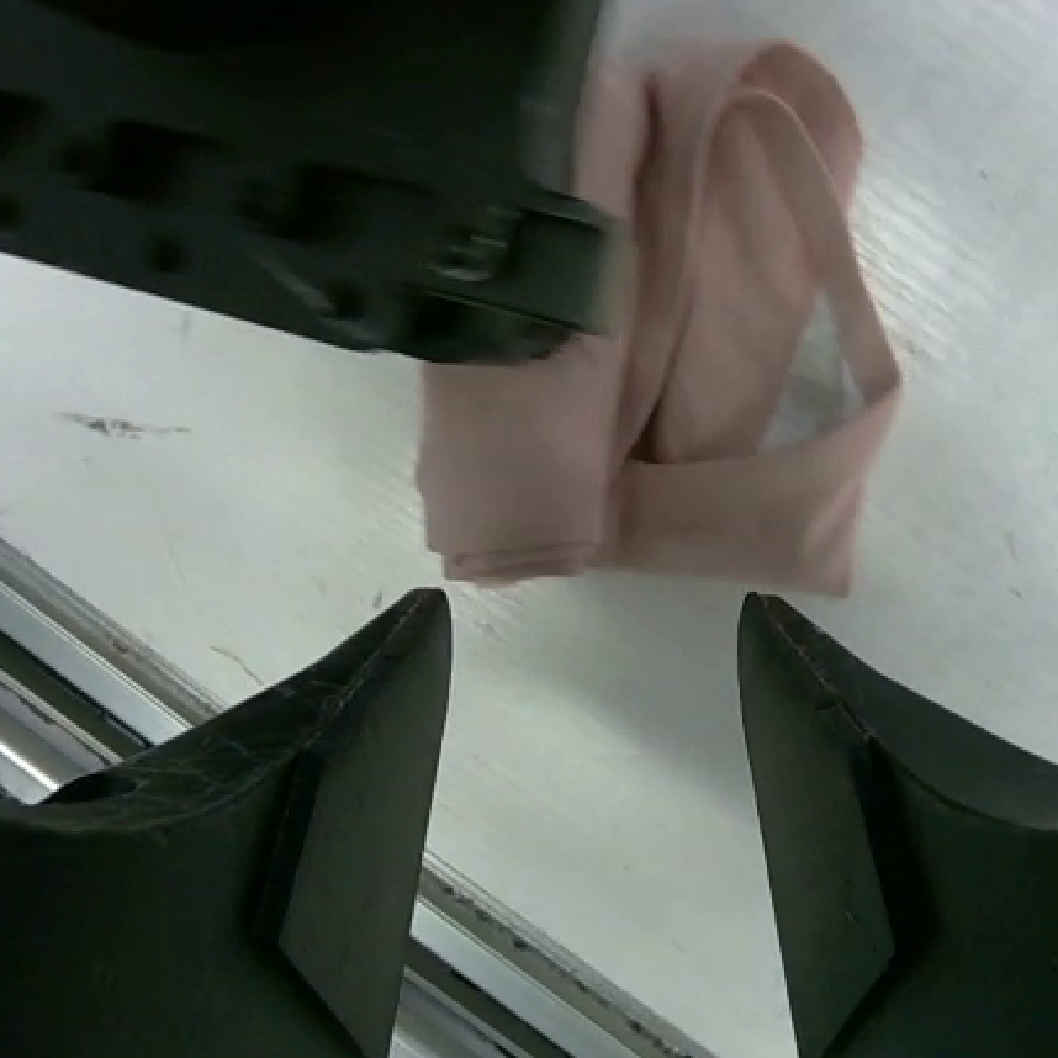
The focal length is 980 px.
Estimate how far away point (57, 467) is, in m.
0.22
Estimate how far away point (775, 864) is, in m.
0.12
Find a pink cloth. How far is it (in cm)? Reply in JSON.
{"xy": [617, 452], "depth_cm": 18.8}
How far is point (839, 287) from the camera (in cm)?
17.6
